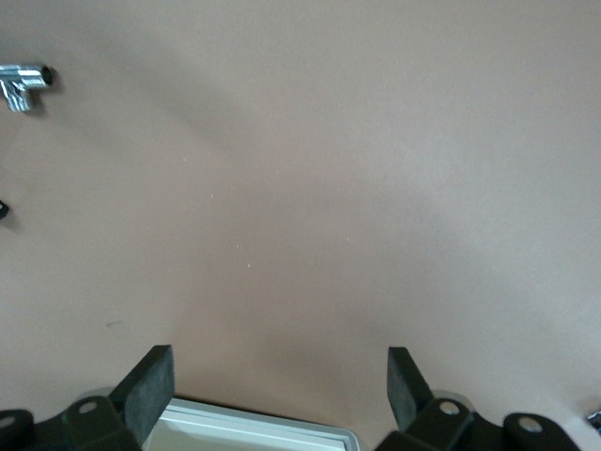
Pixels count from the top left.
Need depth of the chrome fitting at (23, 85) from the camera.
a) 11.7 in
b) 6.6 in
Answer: a)
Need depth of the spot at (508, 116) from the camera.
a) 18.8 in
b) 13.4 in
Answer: b)
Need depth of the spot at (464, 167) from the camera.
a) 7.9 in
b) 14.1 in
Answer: b)
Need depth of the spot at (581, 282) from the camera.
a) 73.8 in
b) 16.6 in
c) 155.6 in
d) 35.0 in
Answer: b)
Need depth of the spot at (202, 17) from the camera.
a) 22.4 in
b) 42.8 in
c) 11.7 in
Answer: c)
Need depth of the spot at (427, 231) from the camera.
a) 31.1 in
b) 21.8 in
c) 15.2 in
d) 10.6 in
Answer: c)
